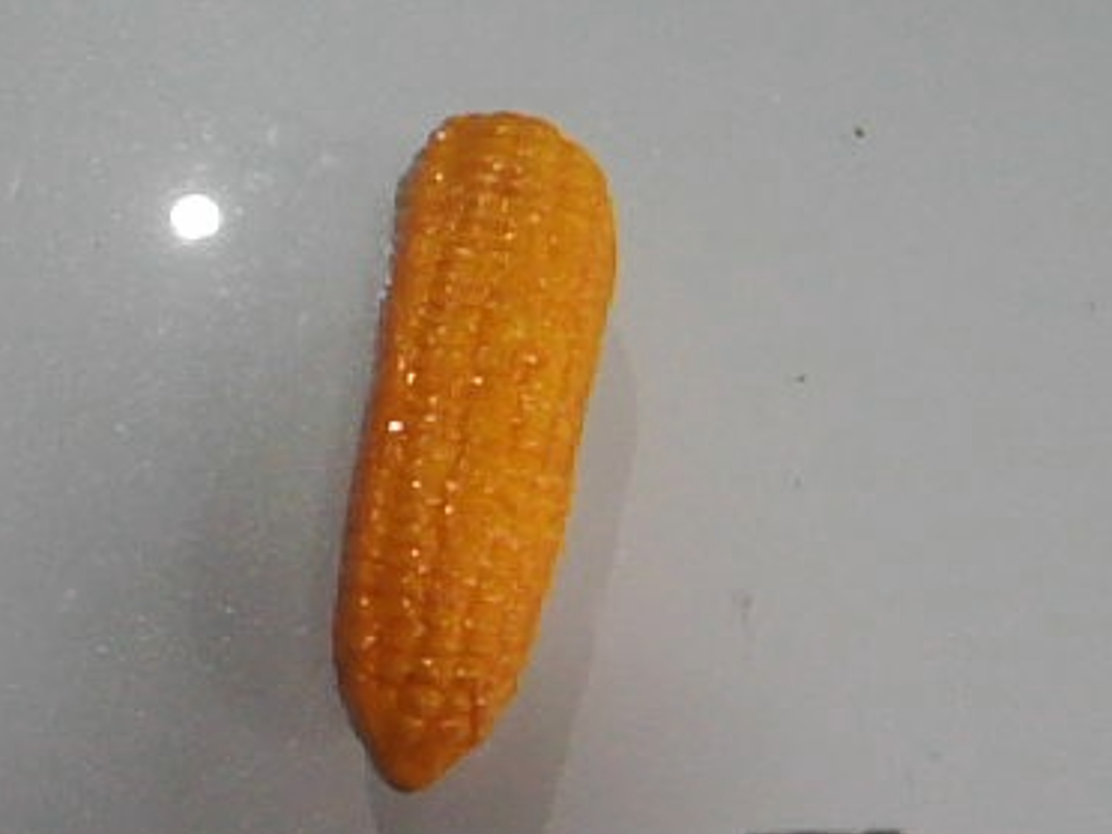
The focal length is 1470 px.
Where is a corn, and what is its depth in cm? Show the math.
Position in the image: (494, 306)
Edges: (418, 787), (525, 117)
Size in pixels = sqrt((525 - 418)^2 + (787 - 117)^2) = 678 px
True size ≈ 13.3 cm
Depth = focal length * true size / size in pixels = 1470 * 13.3 / 678 = 28.8 cm
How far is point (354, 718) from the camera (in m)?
0.267
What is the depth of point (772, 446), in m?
0.313
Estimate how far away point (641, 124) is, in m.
0.339
